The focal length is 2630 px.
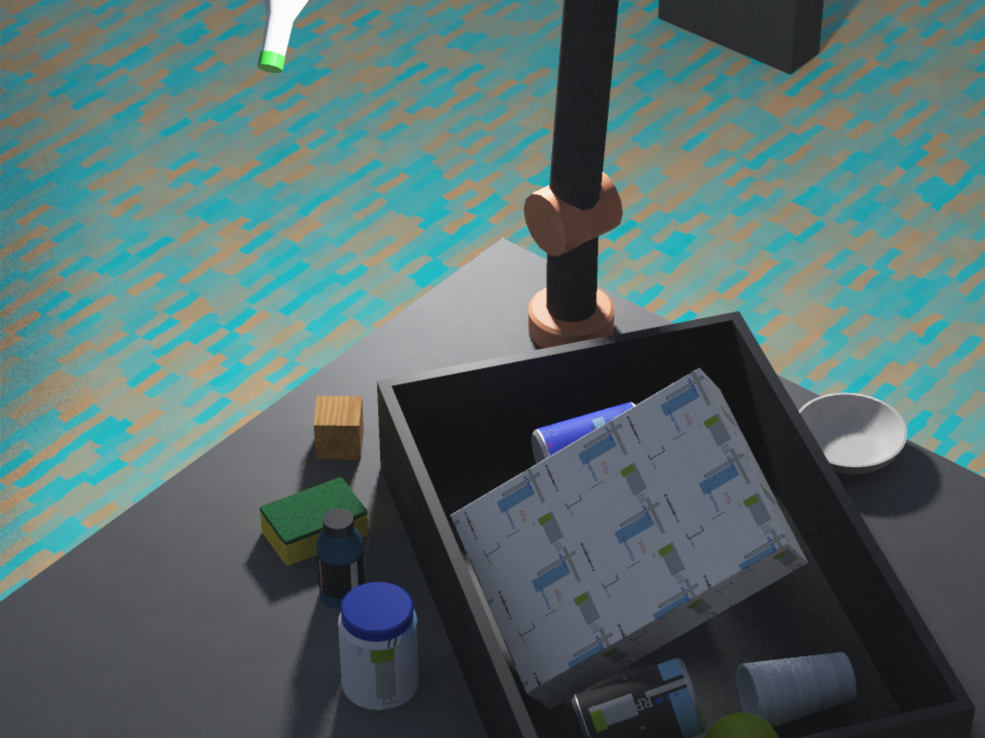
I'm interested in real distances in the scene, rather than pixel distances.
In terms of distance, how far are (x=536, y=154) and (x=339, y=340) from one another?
566 mm

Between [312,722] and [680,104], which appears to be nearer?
[312,722]

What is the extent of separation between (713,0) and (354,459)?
190.5 centimetres

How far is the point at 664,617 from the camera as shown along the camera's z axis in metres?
2.46

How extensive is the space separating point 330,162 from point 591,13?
65.24 inches

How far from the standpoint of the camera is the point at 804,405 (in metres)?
2.83

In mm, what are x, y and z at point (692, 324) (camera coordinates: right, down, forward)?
(212, -48, 2796)

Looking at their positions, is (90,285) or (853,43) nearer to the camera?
(90,285)

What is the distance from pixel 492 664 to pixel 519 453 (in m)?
0.44

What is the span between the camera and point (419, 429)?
2.77 metres

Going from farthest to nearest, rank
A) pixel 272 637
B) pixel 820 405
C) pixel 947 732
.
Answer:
pixel 820 405
pixel 272 637
pixel 947 732

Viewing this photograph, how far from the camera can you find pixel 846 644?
259.4cm

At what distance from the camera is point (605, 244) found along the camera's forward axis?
161.50 inches

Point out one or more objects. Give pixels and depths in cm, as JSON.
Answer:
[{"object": "bottle", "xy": [339, 557], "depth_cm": 259.3}, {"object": "box", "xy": [626, 540], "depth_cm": 249.5}]

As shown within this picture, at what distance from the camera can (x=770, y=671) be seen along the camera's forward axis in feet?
8.13

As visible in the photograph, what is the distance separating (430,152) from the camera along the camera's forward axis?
4.30 metres

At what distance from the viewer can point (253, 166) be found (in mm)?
4267

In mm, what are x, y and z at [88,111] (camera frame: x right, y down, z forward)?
(-675, -429, 4391)
